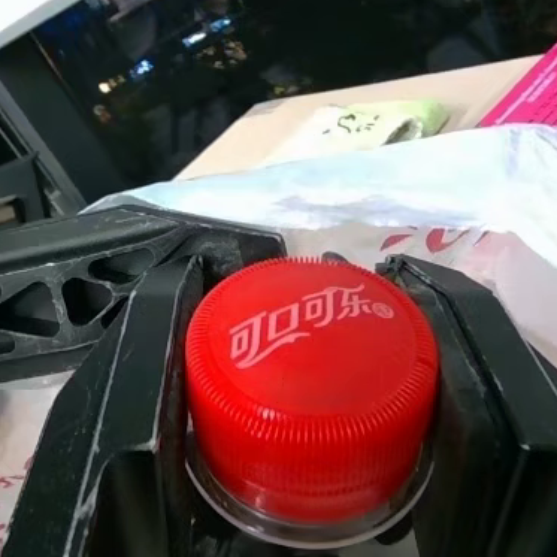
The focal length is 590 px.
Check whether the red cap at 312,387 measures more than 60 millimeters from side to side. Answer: Nope
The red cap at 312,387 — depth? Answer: 6.3 centimeters
